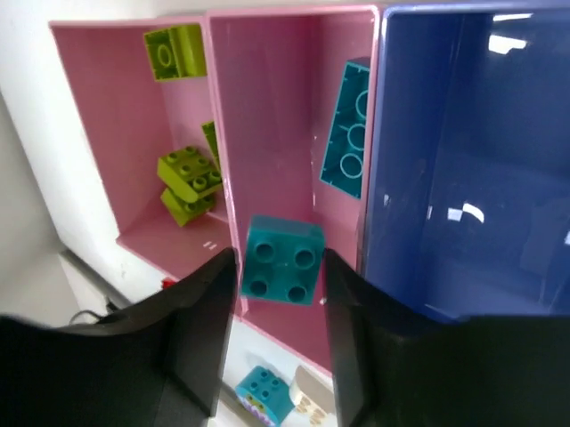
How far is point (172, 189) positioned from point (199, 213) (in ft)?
0.096

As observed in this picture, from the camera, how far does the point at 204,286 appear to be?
0.098 meters

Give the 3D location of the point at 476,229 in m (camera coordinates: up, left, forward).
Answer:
(-0.009, -0.091, 0.173)

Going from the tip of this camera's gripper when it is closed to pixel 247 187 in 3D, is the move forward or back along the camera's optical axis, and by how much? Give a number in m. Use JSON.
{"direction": "forward", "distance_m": 0.030}

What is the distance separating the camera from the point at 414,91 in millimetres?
121

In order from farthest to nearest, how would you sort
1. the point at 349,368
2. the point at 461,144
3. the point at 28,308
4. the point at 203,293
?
the point at 28,308
the point at 461,144
the point at 203,293
the point at 349,368

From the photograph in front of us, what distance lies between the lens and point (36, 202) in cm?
67.6

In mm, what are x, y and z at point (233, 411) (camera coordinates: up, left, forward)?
(-284, 84, 491)

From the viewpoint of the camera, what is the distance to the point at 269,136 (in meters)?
0.181

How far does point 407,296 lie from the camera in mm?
204

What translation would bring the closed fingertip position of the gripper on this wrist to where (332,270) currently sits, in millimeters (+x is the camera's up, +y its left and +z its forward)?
(-1, -19, -33)

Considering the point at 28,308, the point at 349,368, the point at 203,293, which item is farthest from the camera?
the point at 28,308

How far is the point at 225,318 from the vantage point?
11.5cm

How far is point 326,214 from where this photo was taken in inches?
9.15

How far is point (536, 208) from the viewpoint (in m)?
0.152

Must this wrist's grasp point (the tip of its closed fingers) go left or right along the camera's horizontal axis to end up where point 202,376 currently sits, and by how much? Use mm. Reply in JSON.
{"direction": "left", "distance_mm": 17}

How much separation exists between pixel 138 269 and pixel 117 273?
10.3cm

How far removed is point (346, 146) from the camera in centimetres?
17.7

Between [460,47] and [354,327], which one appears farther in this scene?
[460,47]

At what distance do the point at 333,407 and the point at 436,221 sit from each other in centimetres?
12.2

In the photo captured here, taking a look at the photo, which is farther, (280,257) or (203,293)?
(280,257)

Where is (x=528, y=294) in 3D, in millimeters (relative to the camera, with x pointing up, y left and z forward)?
(-41, -116, 170)

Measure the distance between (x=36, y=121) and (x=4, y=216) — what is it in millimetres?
247

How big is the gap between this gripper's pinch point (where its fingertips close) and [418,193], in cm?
7.1

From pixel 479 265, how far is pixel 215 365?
0.471 ft

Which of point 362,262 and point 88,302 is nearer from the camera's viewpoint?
point 362,262

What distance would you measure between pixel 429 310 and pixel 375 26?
0.171 metres
